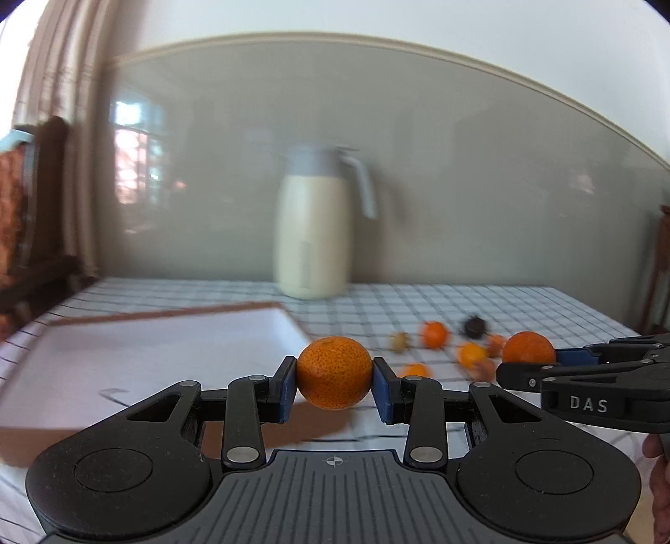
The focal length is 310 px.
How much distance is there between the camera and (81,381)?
25.7cm

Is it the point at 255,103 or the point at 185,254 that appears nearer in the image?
the point at 255,103

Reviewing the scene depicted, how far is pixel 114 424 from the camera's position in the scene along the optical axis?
0.061 metres

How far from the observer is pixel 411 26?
0.551 metres

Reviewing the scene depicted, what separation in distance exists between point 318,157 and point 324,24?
400mm

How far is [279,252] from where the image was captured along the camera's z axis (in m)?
0.567

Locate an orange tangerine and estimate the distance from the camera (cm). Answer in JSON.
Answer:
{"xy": [333, 372], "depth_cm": 13.3}

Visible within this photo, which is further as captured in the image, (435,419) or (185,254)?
(185,254)

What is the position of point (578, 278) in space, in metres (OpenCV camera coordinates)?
(0.758, -0.036, 0.766)

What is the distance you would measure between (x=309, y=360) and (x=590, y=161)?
3.423 ft

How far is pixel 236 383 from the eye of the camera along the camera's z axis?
0.315 feet

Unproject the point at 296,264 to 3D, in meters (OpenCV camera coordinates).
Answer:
(-0.067, -0.044, 0.542)

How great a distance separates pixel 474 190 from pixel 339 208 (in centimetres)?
36.3

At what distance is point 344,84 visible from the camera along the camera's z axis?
1.907ft

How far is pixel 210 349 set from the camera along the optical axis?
0.365 meters

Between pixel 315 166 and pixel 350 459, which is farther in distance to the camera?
pixel 315 166

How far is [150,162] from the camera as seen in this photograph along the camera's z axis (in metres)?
0.593

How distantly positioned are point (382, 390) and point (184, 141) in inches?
27.43
